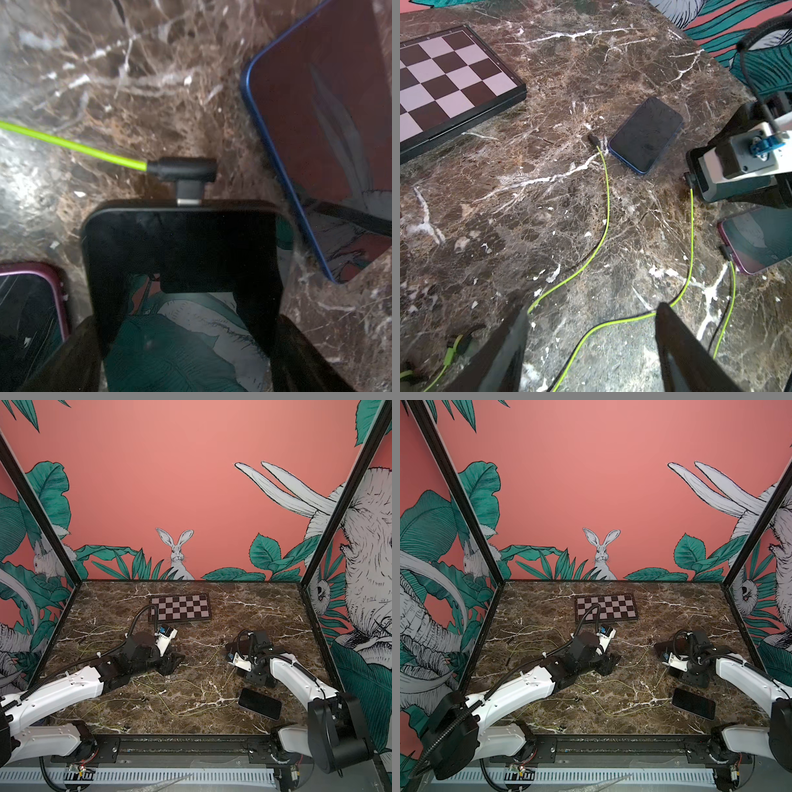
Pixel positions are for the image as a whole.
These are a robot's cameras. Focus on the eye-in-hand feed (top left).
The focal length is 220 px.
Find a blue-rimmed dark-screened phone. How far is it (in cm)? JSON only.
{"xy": [327, 136], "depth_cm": 11.6}
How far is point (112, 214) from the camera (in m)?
0.065
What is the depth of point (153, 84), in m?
0.096
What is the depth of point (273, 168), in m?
0.120
